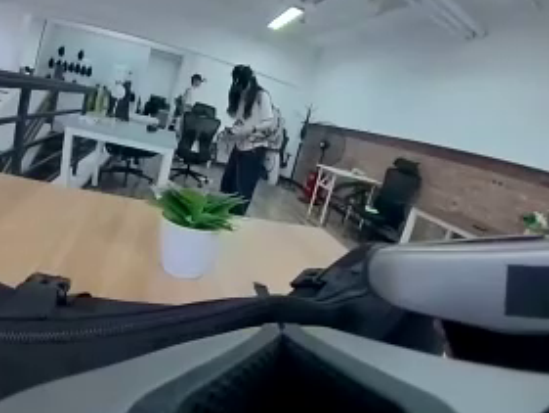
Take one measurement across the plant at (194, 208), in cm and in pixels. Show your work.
Actual size: about 12.3 cm
Opposite edges: (155, 201), (231, 215)
Size in the image = sqrt((231 - 155)^2 + (215 - 201)^2) = 77 px
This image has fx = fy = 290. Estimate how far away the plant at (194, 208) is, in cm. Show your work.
Depth = focal length * actual size / size in the image = 290 * 12.3 / 77 = 46.3 cm
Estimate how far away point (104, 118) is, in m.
2.418
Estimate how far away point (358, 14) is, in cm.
392.8
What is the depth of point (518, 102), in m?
2.323
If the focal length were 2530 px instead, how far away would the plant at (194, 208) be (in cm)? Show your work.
Depth = focal length * actual size / size in the image = 2530 * 12.3 / 77 = 404.1 cm
